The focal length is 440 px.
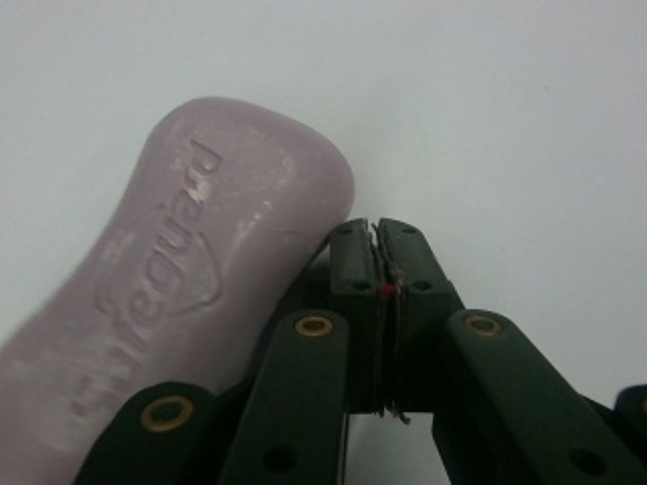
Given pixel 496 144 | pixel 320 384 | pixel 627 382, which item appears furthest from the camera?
pixel 496 144

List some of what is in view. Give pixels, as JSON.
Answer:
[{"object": "pale purple soap bar", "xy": [160, 271]}]

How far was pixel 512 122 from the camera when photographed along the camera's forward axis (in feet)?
0.44

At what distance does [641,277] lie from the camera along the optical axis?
0.12 m

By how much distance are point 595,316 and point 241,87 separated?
12.3cm

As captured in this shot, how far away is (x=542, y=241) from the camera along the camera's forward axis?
0.399 ft

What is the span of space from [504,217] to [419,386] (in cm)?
6.5

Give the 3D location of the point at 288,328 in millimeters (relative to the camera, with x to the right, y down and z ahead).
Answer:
(-6, 14, 73)

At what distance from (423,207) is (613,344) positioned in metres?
0.06

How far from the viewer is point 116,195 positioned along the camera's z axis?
12.6 cm

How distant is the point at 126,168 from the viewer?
0.13 meters

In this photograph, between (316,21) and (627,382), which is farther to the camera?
(316,21)

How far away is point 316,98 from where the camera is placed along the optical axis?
0.14m

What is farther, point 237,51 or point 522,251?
point 237,51

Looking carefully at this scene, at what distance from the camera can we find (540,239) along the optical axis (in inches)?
4.79

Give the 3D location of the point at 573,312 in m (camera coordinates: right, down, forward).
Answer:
(0.066, 0.019, 0.115)

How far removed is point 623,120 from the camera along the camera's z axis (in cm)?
13.5

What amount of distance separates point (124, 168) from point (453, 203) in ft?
0.32
